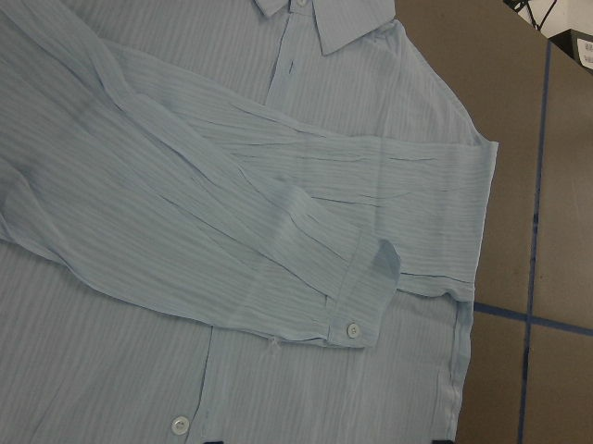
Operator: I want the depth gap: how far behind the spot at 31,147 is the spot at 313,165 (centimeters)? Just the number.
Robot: 11.7
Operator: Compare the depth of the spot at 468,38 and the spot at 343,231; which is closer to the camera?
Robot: spot at 343,231
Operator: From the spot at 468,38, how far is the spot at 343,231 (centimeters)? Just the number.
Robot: 31.4
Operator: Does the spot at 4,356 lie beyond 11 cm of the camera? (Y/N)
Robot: Y
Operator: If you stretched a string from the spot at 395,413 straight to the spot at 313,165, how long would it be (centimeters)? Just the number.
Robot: 25.1
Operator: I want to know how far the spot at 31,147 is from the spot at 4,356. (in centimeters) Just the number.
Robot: 12.9
